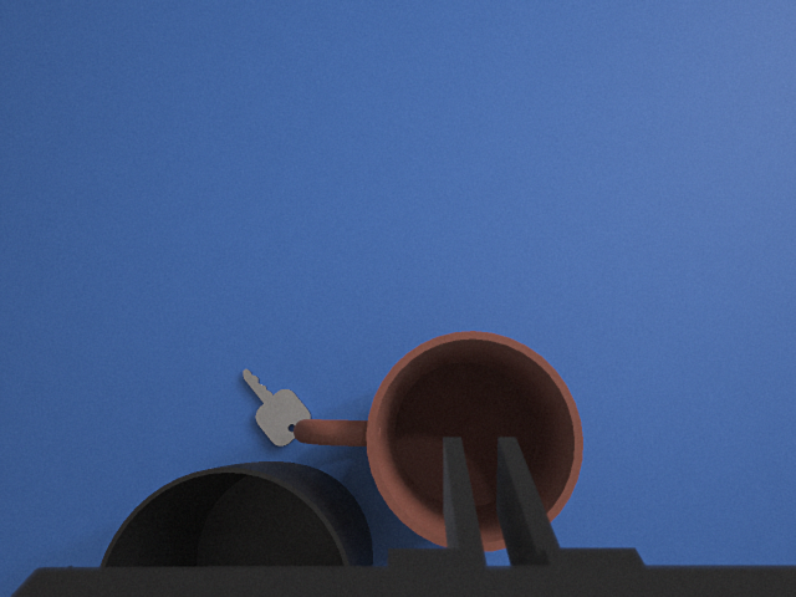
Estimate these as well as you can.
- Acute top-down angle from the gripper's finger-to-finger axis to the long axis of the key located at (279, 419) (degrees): 49
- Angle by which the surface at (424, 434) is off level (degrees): 0
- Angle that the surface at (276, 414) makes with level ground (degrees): 0
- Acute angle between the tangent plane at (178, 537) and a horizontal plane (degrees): 86
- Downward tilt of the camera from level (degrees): 78
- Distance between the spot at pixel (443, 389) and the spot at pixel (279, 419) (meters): 0.087
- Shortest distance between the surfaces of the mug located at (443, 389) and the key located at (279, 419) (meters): 0.026
